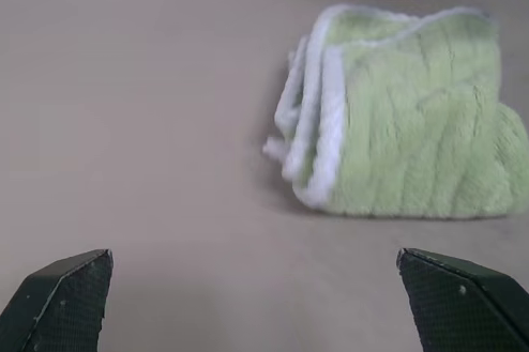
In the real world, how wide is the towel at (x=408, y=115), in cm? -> 11.8
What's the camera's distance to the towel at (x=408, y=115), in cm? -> 18.9
